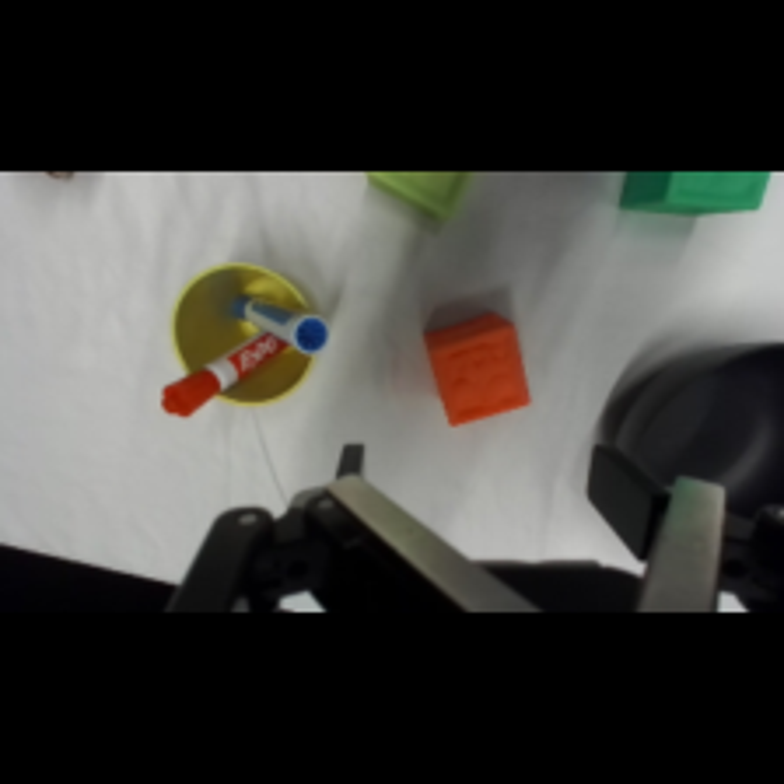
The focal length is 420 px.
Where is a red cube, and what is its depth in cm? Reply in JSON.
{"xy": [477, 365], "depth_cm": 27.5}
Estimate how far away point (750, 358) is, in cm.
30.6
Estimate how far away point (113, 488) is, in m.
0.355
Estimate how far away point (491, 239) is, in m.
0.295
